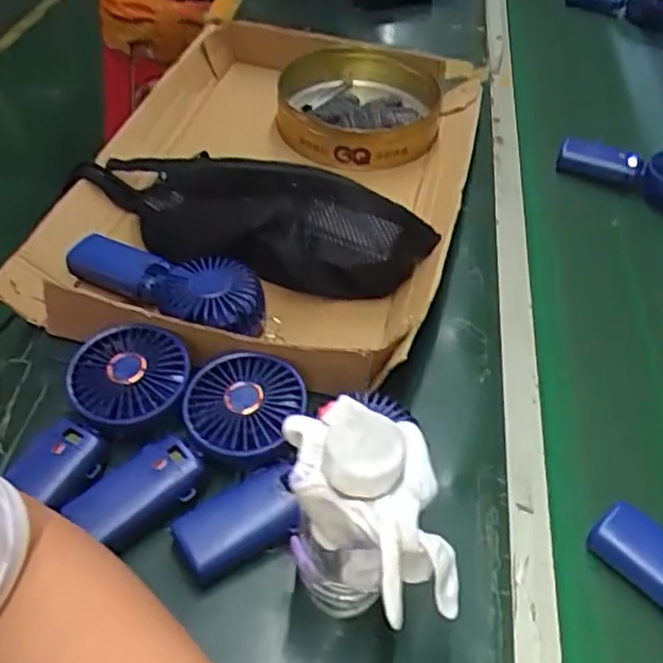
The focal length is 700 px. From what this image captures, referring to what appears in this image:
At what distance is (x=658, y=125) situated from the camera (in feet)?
4.18

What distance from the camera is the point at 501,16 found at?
0.98 meters

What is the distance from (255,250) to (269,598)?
0.28m

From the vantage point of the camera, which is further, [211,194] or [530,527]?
[211,194]

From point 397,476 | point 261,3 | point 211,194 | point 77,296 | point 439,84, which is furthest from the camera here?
point 261,3

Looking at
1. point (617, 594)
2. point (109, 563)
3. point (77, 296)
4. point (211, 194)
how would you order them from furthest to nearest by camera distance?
point (211, 194) > point (77, 296) > point (617, 594) > point (109, 563)

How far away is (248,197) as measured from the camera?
1.939ft

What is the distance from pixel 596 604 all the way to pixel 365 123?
517 millimetres

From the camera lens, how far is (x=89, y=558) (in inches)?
15.53

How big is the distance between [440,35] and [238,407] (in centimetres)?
69.6

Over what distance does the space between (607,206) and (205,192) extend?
17.59 inches

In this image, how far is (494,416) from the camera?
0.55 meters

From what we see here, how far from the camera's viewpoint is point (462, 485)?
51.7cm

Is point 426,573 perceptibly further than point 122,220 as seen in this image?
No

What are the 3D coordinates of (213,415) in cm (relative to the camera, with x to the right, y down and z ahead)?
(-8.5, 6.0, 50.1)

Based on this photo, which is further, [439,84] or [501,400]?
[439,84]

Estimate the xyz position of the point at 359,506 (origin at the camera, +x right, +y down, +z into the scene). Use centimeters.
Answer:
(1.4, 8.9, 35.6)

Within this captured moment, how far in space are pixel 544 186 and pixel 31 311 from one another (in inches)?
22.05

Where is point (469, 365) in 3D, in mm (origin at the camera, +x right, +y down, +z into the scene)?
(116, 28, 584)

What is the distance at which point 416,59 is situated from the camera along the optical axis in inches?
31.71

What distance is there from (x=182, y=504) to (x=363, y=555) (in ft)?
0.50

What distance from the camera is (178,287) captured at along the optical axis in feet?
1.86

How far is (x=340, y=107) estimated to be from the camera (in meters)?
0.78
